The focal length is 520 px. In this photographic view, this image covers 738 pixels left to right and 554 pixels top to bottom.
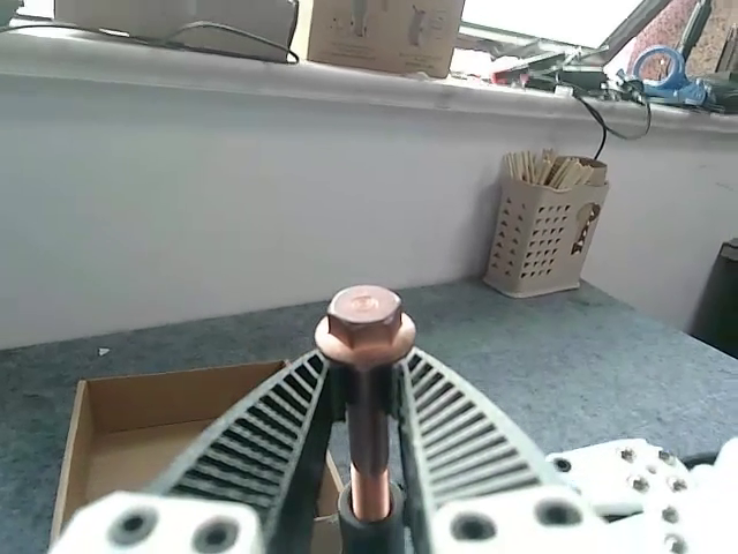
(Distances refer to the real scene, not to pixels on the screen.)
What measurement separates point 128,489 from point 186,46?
33.2 centimetres

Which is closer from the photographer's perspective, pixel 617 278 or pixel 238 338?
pixel 238 338

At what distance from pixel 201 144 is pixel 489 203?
0.381 m

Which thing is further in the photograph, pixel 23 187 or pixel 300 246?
pixel 300 246

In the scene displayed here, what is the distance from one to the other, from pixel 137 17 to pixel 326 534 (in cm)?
39.2

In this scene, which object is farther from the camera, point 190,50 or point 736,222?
point 736,222

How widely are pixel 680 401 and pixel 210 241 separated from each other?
1.642ft

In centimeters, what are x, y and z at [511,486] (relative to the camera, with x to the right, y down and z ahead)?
(2.3, 3.3, 8.2)

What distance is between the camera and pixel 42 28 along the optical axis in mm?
371

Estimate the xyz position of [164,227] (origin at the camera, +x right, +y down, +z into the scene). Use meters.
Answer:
(-0.192, -0.045, 0.490)

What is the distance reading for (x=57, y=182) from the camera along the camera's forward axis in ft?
1.410

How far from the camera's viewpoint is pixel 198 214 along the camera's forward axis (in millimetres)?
501

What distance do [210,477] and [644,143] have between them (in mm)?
817

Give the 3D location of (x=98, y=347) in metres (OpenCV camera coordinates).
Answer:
(-0.250, 0.066, 0.483)

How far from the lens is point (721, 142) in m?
0.853

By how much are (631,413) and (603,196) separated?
29.8 centimetres

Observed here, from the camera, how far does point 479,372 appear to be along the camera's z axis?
53.2 cm

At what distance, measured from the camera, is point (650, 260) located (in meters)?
0.902

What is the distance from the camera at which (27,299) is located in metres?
0.456

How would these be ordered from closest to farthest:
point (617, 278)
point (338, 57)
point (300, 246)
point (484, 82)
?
point (338, 57), point (300, 246), point (484, 82), point (617, 278)

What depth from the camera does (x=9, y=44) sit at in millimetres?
349

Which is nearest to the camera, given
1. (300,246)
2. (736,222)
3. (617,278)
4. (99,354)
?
(99,354)

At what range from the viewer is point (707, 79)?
89.5 centimetres
